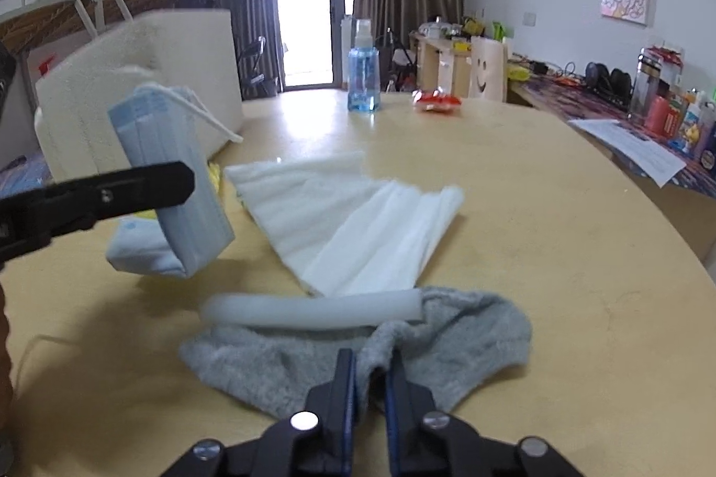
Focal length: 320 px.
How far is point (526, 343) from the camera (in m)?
0.135
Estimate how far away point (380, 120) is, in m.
0.361
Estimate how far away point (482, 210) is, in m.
0.225
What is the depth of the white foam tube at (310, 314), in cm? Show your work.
Physical span ~ 1.6 cm
Endpoints: (310, 298), (311, 331)
Span in pixels = sqrt((311 - 310)**2 + (331 - 298)**2) = 33 px
Distance = focal length * physical span / span in pixels = 320 * 1.6 / 33 = 15.5 cm
